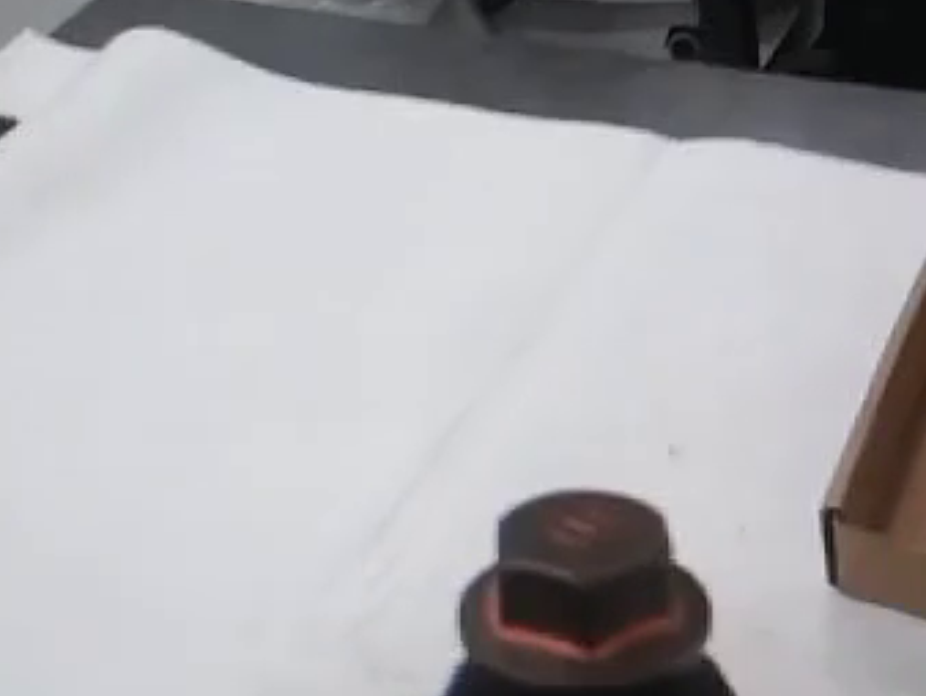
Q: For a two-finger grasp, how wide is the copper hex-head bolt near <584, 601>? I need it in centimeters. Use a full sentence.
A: The true width of the copper hex-head bolt near <584, 601> is 1.9cm.
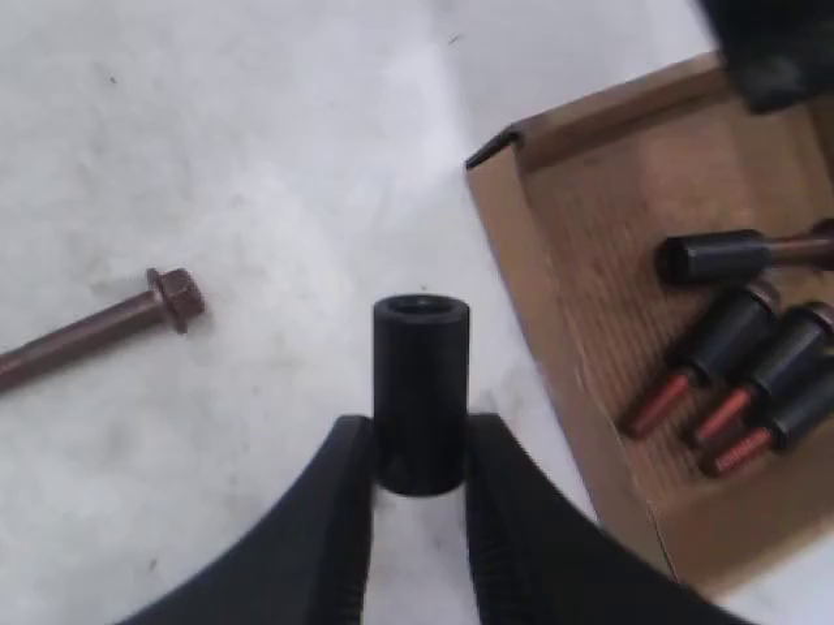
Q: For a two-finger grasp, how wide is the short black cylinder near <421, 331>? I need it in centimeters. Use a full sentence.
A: The true width of the short black cylinder near <421, 331> is 1.7cm.
